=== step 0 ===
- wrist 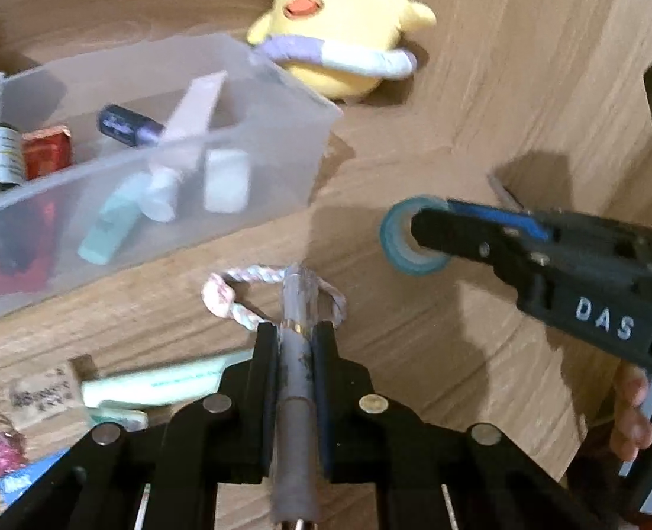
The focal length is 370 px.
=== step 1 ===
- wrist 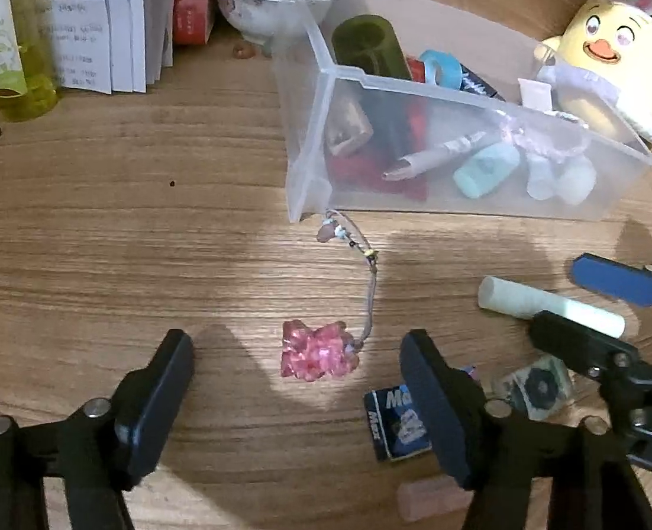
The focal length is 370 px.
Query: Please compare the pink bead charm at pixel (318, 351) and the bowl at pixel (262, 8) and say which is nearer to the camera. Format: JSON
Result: {"estimate": "pink bead charm"}
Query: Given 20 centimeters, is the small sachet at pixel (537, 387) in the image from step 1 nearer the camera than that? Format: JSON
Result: {"estimate": true}
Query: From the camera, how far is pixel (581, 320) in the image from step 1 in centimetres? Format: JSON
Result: {"estimate_cm": 15.6}
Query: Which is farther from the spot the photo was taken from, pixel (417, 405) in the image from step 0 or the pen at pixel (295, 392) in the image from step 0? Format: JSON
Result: {"estimate": "pixel (417, 405) in the image from step 0"}
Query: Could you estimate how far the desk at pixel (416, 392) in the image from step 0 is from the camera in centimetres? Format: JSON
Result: {"estimate_cm": 17.6}
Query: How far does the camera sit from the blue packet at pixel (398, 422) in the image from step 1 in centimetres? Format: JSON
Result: {"estimate_cm": 11.9}
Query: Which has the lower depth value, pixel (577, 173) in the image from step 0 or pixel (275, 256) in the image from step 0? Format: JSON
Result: {"estimate": "pixel (275, 256) in the image from step 0"}
